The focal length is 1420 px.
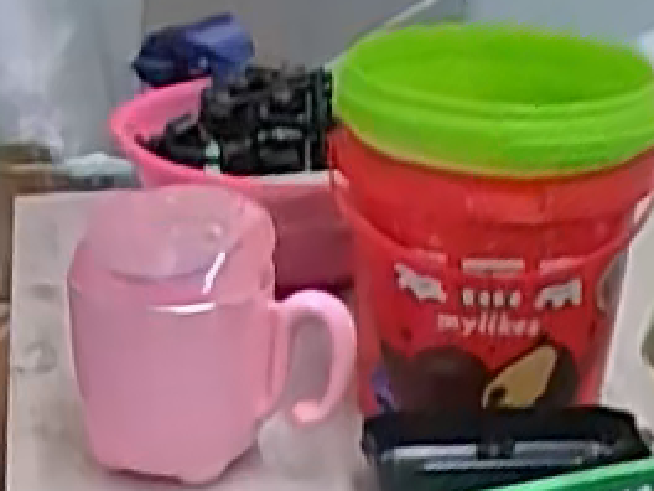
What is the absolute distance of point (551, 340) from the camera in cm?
55.7

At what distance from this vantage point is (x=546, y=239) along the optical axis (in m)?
0.54

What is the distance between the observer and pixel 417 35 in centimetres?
61.6

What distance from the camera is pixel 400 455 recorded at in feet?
1.85

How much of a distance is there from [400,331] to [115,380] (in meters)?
0.11

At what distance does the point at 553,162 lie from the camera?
0.54 meters

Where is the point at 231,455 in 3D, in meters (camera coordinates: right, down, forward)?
(-0.039, 0.086, 0.583)

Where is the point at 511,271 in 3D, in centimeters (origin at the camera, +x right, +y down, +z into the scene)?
(7.2, 1.0, 54.7)

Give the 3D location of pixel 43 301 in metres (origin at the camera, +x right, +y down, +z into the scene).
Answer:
(-0.142, 0.028, 0.714)

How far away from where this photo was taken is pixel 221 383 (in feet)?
1.82

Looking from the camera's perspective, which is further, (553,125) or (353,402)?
(353,402)

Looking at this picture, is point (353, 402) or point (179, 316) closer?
point (179, 316)

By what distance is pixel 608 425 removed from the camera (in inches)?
22.55

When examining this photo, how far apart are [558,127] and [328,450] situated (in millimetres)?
159

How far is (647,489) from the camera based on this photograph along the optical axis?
0.47 m

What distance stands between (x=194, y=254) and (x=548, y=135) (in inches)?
5.59

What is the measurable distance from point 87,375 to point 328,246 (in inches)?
6.83

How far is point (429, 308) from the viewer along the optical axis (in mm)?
561

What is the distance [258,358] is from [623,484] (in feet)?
0.50

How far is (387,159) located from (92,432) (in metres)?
0.16
